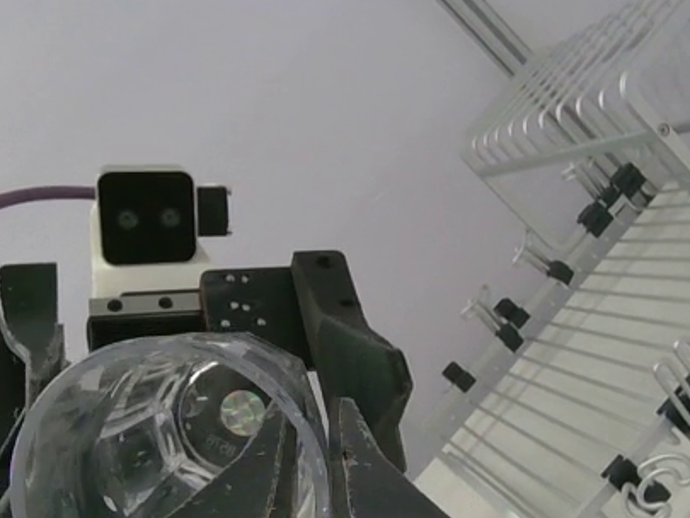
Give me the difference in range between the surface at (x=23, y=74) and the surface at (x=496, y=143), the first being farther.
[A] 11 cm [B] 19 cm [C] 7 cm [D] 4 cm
[A] 11 cm
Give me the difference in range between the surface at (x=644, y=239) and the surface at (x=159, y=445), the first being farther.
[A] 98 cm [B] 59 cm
[B] 59 cm
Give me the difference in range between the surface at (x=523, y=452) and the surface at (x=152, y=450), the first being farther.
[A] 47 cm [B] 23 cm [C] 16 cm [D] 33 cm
[A] 47 cm
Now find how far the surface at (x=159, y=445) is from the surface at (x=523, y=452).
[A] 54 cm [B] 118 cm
[A] 54 cm
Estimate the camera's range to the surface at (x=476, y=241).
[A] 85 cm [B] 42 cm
[A] 85 cm
